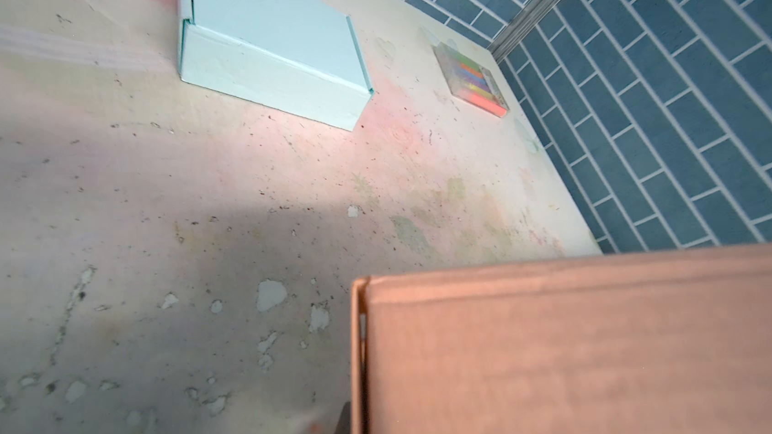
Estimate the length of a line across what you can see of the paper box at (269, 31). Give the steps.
True span ≈ 15.3 cm
Edge pixels: (179, 4), (363, 60)
Span in pixels = √((363 - 179)² + (60 - 4)²) = 192 px
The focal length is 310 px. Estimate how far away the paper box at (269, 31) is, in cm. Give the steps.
Depth = focal length × true span / span in pixels = 310 × 15.3 / 192 = 24.7 cm
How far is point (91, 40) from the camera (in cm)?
20.2
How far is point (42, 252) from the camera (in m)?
0.146
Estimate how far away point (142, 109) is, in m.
0.202
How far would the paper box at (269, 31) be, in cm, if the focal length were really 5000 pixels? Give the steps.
Depth = focal length × true span / span in pixels = 5000 × 15.3 / 192 = 398.4 cm
